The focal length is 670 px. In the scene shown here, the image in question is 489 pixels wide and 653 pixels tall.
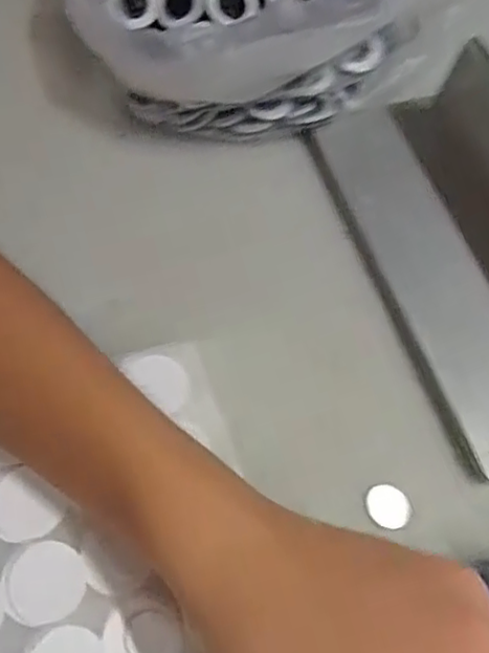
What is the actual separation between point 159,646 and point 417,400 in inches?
6.10

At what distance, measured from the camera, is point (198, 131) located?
34.7cm

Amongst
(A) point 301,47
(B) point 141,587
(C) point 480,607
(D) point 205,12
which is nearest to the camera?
(C) point 480,607

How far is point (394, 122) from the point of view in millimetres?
354

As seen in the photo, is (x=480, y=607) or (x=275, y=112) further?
(x=275, y=112)

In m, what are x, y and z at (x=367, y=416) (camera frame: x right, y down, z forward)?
(0.055, 0.040, 0.312)

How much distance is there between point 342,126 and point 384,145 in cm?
2.4

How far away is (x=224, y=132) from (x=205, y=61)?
5.1 cm

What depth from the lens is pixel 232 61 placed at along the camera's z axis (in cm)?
30.2

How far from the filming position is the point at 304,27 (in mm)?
297

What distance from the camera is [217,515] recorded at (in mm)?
203

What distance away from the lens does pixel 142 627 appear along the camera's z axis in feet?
0.782

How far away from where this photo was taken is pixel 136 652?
23.5 centimetres

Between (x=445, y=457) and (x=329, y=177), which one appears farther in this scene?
(x=329, y=177)

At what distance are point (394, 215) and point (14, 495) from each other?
0.220 m

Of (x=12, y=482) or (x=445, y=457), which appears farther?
(x=445, y=457)

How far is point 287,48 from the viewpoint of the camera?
30.0 cm

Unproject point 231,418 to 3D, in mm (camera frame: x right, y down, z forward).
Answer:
(-6, 41, 304)

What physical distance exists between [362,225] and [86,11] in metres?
0.179

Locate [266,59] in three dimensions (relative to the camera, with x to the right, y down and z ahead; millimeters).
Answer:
(10, -122, 301)

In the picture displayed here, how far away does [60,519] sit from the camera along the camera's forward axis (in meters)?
0.249

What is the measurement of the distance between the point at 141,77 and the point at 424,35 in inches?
6.40

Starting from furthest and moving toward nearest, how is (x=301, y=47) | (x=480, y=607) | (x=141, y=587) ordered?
1. (x=301, y=47)
2. (x=141, y=587)
3. (x=480, y=607)
